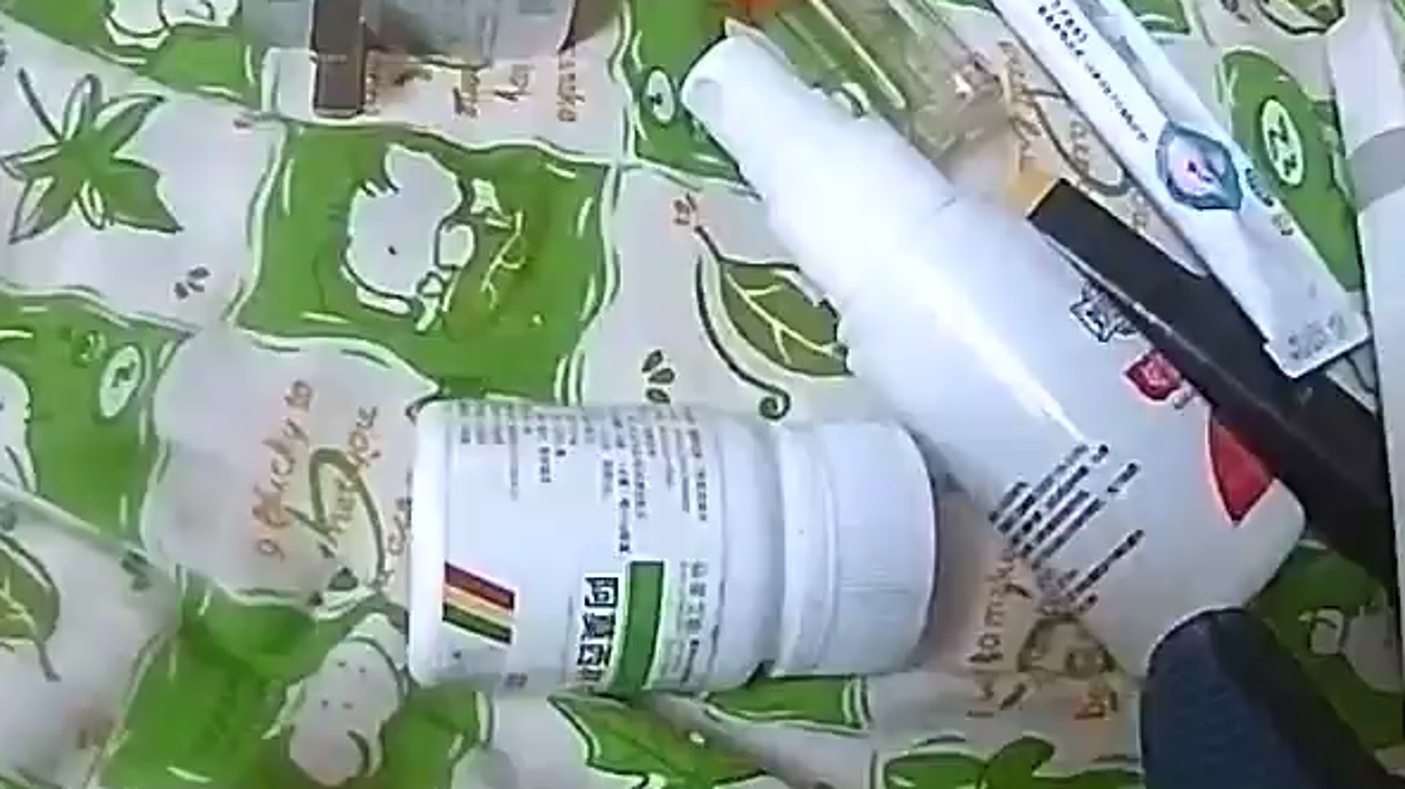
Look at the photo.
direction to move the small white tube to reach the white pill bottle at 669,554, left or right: left
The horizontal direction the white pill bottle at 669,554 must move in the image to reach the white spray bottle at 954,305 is right.
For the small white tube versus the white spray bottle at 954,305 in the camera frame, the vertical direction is up.
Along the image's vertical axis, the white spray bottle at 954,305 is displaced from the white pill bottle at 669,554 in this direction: up.
